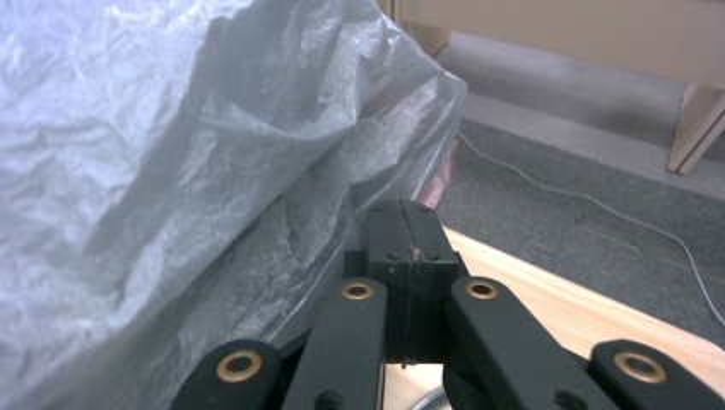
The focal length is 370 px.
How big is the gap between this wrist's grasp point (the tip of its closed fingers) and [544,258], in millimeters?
1180

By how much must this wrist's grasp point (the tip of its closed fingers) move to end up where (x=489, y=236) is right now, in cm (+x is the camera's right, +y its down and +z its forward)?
(40.6, 9.5, 109.4)

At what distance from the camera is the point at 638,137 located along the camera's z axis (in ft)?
4.881

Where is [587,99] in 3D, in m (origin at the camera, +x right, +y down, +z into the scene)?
(1.019, -0.478, 1.670)

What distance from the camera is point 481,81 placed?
5.935 feet

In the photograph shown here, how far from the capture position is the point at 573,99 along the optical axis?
5.498 feet

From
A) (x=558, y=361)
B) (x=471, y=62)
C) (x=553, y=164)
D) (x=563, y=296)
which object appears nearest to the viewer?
(x=558, y=361)

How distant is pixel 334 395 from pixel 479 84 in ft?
6.352

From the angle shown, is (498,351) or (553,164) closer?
(498,351)

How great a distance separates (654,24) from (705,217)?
0.644 meters

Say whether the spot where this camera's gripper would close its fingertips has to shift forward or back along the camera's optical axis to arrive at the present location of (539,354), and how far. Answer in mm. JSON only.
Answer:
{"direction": "back", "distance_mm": 59}

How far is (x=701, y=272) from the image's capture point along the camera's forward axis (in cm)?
108.4

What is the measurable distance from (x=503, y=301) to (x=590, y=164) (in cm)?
158.5

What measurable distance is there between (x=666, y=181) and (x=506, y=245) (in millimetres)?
679

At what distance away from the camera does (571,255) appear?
114.5 centimetres

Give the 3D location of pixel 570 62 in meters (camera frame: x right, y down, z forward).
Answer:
(1.063, -0.731, 1.885)

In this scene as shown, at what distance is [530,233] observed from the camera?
3.960 ft

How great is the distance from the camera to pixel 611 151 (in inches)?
56.93

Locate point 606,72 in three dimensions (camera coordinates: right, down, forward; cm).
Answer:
(119.9, -65.3, 181.3)

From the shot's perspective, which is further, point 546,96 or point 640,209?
point 546,96

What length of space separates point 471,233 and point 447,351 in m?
1.192

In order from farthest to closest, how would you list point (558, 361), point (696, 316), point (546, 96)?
point (546, 96), point (696, 316), point (558, 361)

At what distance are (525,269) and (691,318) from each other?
95.1 cm

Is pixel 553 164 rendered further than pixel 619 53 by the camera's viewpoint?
Yes

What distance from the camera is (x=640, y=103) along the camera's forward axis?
5.373 ft

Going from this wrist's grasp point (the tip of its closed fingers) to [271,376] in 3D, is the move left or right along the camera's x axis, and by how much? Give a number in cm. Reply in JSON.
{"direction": "left", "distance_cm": 2.2}

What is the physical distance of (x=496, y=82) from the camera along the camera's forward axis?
1796mm
